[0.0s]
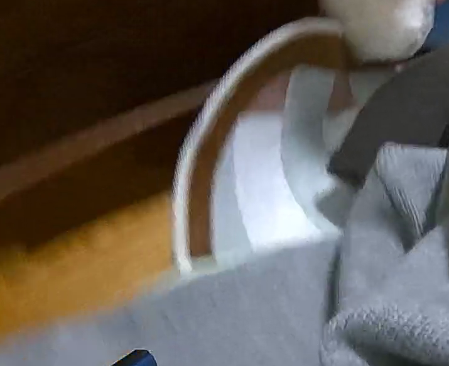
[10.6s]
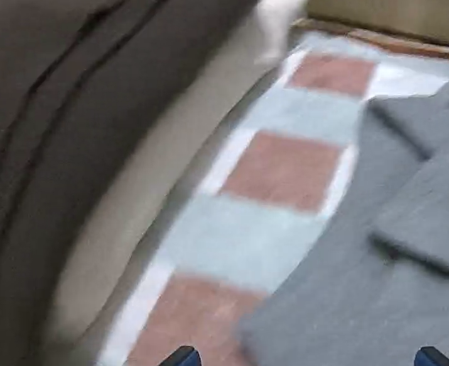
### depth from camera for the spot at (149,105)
Roughly 230 mm from the viewpoint.

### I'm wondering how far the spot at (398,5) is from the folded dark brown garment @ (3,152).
~397 mm

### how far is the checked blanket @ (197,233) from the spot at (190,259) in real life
roughly 20 mm

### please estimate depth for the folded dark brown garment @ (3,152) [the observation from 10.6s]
Roughly 194 mm.

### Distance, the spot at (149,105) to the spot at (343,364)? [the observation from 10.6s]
It's about 160 mm.

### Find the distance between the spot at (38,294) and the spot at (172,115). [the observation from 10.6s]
I get 125 mm.

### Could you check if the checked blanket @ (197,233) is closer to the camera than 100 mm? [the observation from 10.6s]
No.

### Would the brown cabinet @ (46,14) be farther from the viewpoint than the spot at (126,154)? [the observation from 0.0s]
No.

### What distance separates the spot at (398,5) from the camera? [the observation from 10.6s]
It's about 433 mm away.

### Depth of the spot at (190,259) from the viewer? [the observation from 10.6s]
Looks like 274 mm.

